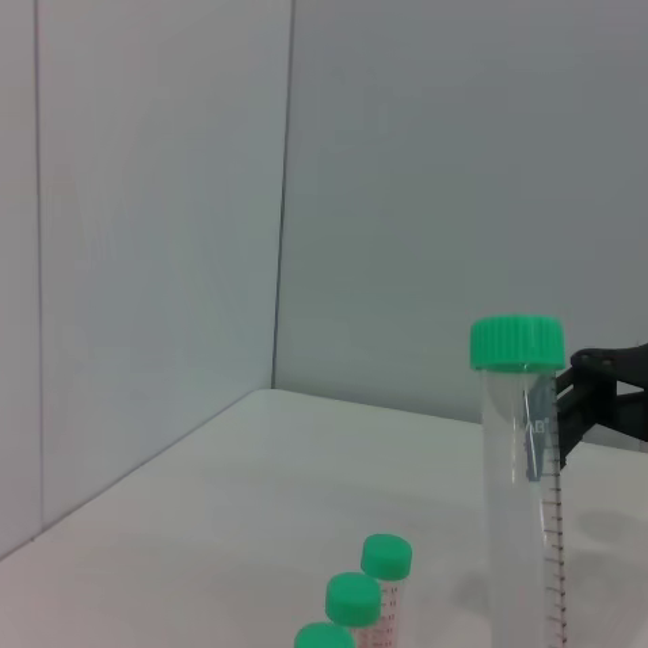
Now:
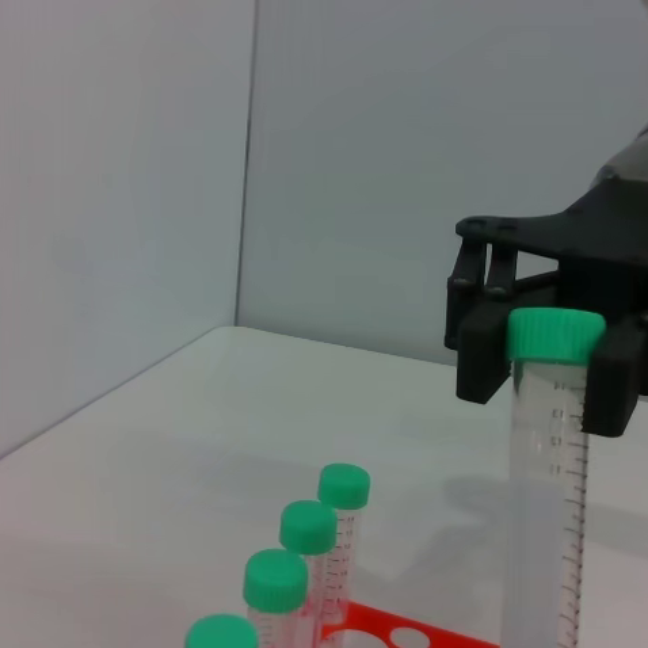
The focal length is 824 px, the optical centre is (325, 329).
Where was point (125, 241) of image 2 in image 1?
[168, 311]
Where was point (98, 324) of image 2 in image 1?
[142, 392]
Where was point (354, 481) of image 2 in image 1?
[396, 554]
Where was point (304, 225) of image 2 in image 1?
[339, 289]
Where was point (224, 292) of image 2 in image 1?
[262, 355]
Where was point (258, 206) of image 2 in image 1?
[294, 271]
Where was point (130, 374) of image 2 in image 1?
[173, 440]
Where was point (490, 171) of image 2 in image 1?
[520, 233]
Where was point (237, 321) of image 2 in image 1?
[275, 381]
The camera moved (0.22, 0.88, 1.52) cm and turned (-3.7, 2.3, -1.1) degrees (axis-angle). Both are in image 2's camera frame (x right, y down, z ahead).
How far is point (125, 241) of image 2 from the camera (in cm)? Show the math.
In image 1: (168, 311)
Lens distortion: small
Corrected for the turn = (168, 311) rotated by (3.7, -2.3, 1.1) degrees = (134, 254)
Parallax in y = 254 − 241 = 13 px
Pixels from centre = 254 − 329 = -75 px
Depth = (focal length × move down − pixels from centre × move ahead) ÷ parallax = (824 × 0.88 − (-75) × 1.52) ÷ 13 = (725.12 − (-114)) ÷ 13 = 839.12 ÷ 13 = 64.5 cm
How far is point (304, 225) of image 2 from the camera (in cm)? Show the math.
In image 1: (339, 289)
Lens distortion: small
Corrected for the turn = (339, 289) rotated by (3.7, -2.3, 1.1) degrees = (307, 235)
Parallax in y = 235 − 225 = 10 px
Pixels from centre = 235 − 329 = -94 px
Depth = (focal length × move down − pixels from centre × move ahead) ÷ parallax = (824 × 0.88 − (-94) × 1.52) ÷ 10 = (725.12 − (-142.88)) ÷ 10 = 868 ÷ 10 = 86.8 cm
